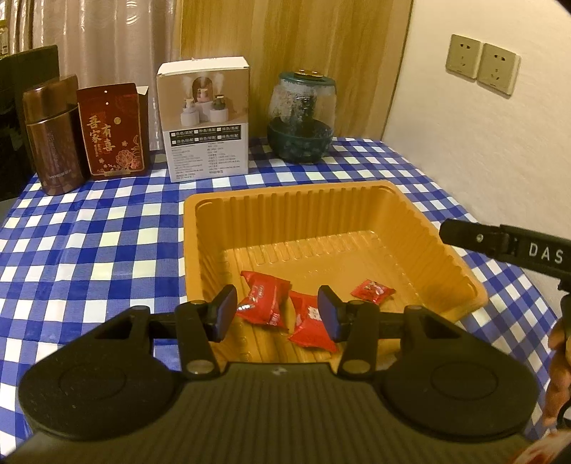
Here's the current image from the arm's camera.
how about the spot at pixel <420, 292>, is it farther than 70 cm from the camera Nope.
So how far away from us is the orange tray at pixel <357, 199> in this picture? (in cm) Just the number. 33.3
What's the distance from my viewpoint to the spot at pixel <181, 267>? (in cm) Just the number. 28.5
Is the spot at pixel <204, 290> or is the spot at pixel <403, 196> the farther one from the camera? spot at pixel <403, 196>
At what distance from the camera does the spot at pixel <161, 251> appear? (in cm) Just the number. 29.8
